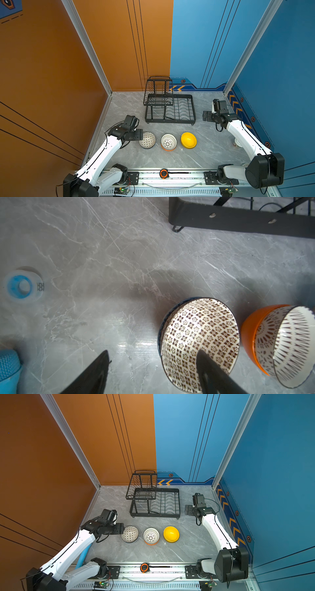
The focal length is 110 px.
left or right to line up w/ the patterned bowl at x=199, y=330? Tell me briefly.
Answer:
Right, judging by the image.
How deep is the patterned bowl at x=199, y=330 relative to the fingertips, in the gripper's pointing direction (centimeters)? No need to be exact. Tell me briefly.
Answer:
7 cm along the approach axis.
